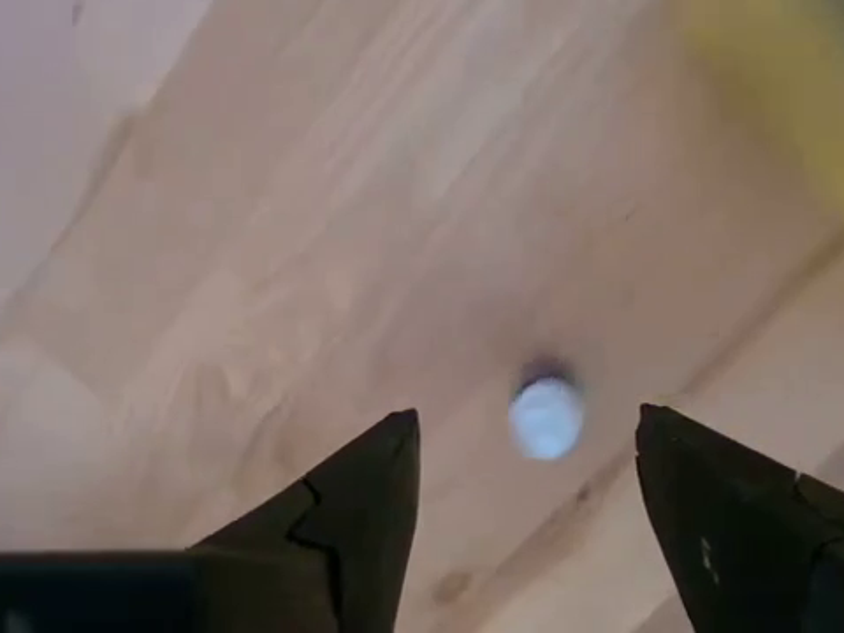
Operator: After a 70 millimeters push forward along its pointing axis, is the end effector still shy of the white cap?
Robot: No.
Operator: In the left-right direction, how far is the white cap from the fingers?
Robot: 9 millimeters right.
